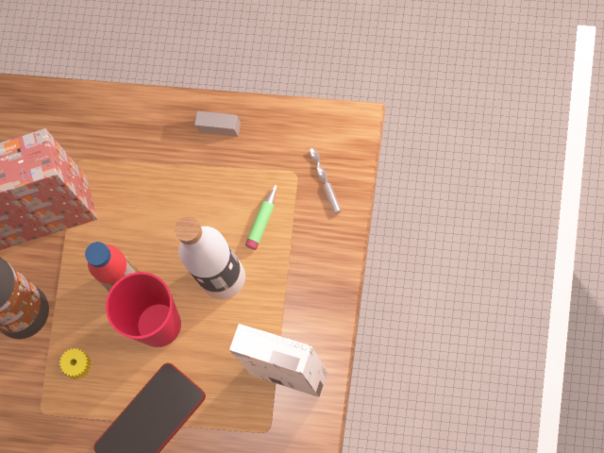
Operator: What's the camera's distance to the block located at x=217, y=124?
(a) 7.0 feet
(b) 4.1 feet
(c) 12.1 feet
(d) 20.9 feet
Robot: (a)
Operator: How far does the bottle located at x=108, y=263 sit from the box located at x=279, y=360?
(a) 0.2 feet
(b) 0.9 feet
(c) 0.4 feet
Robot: (b)
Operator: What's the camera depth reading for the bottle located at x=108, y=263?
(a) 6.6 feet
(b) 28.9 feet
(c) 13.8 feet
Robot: (a)
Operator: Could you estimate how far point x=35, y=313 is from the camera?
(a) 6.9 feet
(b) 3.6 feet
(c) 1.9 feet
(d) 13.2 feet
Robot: (a)
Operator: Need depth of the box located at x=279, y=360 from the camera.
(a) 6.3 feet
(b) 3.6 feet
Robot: (a)
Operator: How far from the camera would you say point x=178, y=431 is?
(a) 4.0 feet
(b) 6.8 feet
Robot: (b)
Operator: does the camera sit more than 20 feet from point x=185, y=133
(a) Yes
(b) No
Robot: (b)
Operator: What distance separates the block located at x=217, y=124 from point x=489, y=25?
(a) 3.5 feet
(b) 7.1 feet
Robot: (a)
